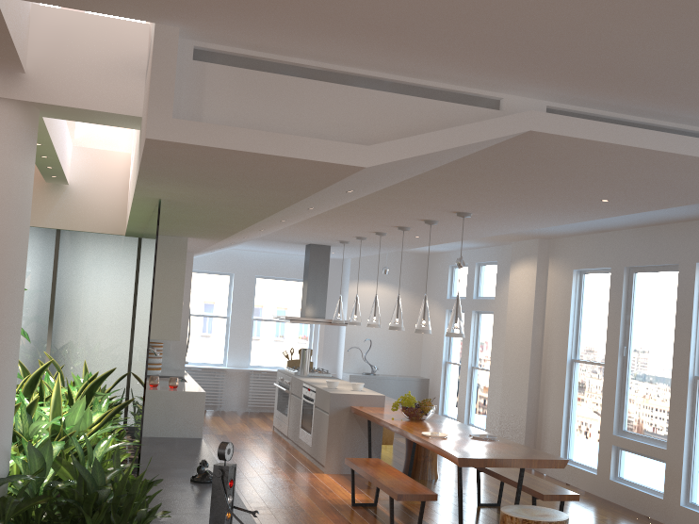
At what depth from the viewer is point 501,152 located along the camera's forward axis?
4.19 m

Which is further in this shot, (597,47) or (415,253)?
(415,253)

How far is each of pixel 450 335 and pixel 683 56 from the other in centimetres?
372

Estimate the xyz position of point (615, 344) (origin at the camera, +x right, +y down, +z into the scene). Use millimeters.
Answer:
(2672, 826, 8241)

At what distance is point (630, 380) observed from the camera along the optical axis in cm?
807

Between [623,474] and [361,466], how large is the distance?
2.84 m

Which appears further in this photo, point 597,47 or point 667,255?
point 667,255

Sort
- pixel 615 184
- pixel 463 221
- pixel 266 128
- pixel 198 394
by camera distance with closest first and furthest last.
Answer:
pixel 266 128, pixel 615 184, pixel 463 221, pixel 198 394

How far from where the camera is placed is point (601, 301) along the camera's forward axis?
8.78m

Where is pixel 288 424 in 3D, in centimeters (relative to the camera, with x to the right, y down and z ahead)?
(-76, 203, 1039)

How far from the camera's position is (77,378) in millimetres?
7350

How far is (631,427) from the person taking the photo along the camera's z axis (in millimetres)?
7971

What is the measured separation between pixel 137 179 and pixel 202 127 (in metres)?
1.21

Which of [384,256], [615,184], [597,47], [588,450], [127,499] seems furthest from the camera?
[384,256]

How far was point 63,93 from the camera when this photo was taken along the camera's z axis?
4.23m

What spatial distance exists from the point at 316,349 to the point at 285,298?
0.96 m

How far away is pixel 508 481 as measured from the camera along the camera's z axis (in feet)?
22.5

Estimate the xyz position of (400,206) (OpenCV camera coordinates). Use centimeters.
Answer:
(40, -43, 656)

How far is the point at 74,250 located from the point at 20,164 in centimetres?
433

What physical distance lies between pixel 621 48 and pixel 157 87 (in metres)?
1.74

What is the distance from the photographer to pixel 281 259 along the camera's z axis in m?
13.4

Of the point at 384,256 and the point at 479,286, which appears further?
the point at 384,256

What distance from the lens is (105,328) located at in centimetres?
844
